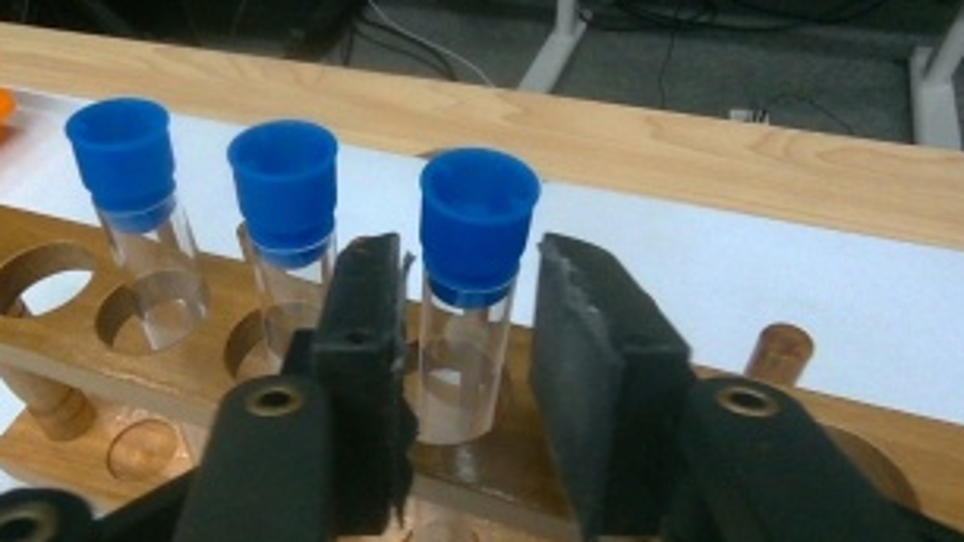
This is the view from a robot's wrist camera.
### Compared to 25 mm, is the blue cap at (480, 187) wider?
Options: Yes | No
No

### Seen from the camera, which is farther off, the blue cap at (480, 187) or the blue-capped test tube at (285, 152)?
Options: the blue cap | the blue-capped test tube
the blue-capped test tube

### What's the physical length of the blue cap at (480, 187)?
18 mm

